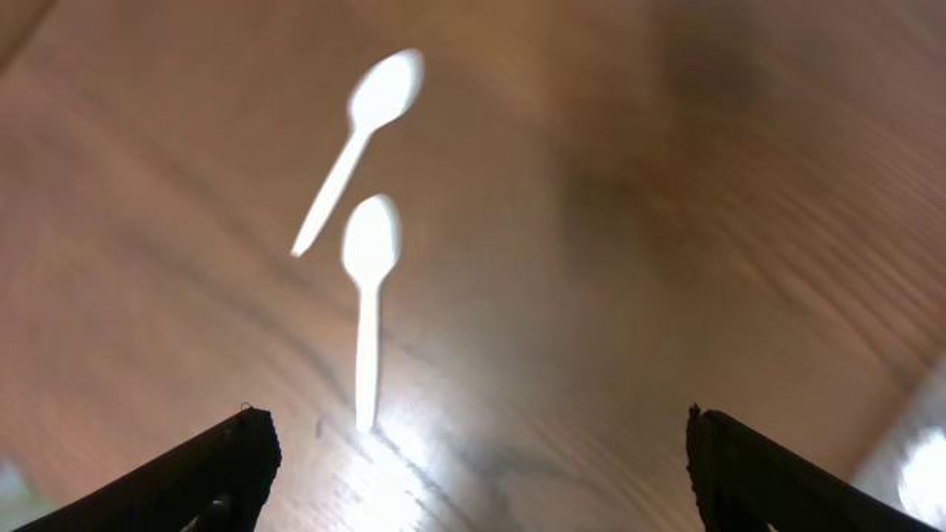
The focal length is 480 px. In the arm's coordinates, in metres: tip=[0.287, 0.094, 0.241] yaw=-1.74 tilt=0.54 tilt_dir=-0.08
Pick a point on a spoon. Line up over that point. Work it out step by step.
Spoon: at (373, 229)
Going straight down, the gripper lands at: (494, 341)
Error right in the image: about -0.090 m
Error up in the image: about 0.081 m
Image right, in the arm's axes = (cos(yaw), sin(yaw)) = (cos(-1.74), sin(-1.74)) = (-0.168, -0.986)
Image up, in the arm's axes = (-sin(yaw), cos(yaw)) = (0.986, -0.168)
Move = error right * image right + error up * image up = -0.090 * (-0.168, -0.986) + 0.081 * (0.986, -0.168) = (0.095, 0.075) m
New position = tip + move = (0.287, 0.094) + (0.095, 0.075) = (0.382, 0.169) m
Distance to move = sqrt(0.095^2 + 0.075^2) = 0.121 m
Lined up before moving (within 0.02 m)? 0.121 >= 0.02, so no
